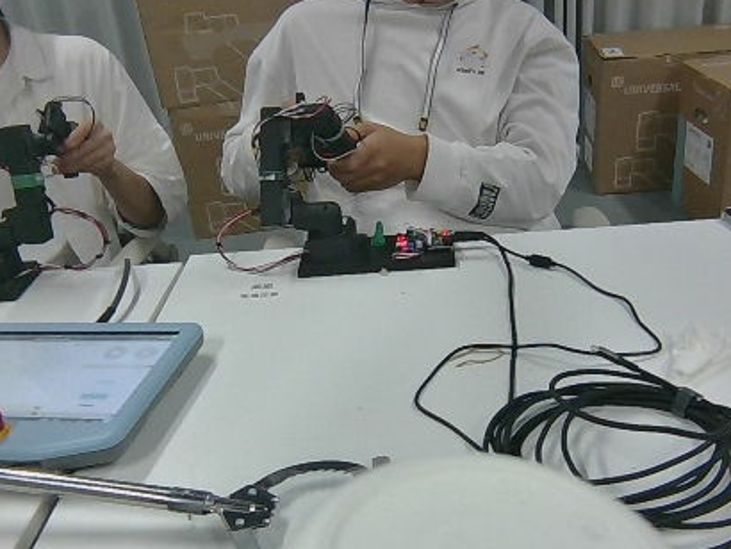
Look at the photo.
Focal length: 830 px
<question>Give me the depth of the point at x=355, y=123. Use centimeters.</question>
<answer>Its depth is about 117.6cm.</answer>
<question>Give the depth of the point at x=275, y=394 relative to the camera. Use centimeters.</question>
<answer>82.3cm from the camera.</answer>
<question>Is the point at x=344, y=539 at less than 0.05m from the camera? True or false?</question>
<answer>false</answer>
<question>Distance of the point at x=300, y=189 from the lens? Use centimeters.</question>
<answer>Looks like 116.1cm.</answer>
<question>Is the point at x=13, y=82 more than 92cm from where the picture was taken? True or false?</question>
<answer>true</answer>
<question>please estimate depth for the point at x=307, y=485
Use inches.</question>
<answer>Its depth is about 27.2in.</answer>
